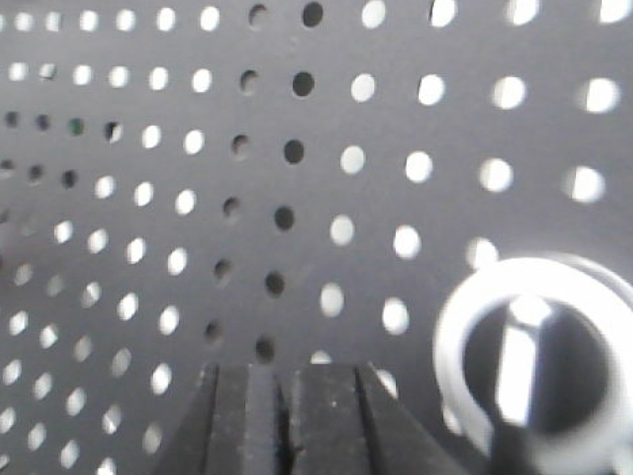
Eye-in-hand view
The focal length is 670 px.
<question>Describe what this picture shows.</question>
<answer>A dark panel full of round holes fills the view, with a blurry white ring at the lower right and dark gripper fingers at the bottom edge.</answer>
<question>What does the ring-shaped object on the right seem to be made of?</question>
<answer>It seems to be made of smooth white or pale plastic or metal, though the blur makes it hard to tell which.</answer>
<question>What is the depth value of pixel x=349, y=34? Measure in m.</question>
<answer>About 0.156 meters</answer>
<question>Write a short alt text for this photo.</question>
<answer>Blurry close-up of dark gripper fingers in front of a perforated dark board and a pale ring.</answer>
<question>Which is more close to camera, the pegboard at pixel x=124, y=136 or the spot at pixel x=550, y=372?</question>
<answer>The spot at pixel x=550, y=372</answer>
